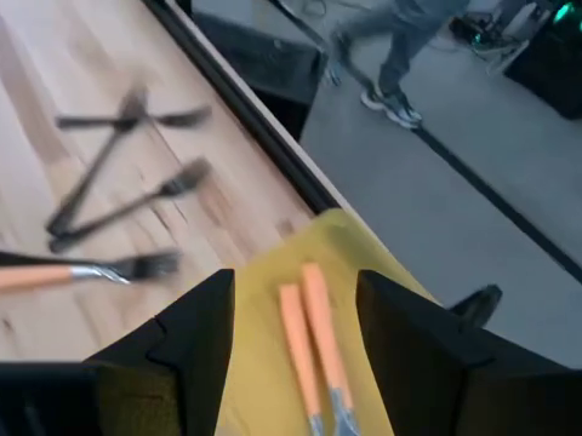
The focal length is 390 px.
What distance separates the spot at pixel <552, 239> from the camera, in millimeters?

1708

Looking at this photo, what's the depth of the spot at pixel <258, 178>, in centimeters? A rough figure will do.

44

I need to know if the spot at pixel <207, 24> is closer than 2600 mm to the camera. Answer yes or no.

yes

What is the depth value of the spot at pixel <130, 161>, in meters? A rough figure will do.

0.41

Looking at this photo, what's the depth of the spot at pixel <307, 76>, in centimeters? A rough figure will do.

102

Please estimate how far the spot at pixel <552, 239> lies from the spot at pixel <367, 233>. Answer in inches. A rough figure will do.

67

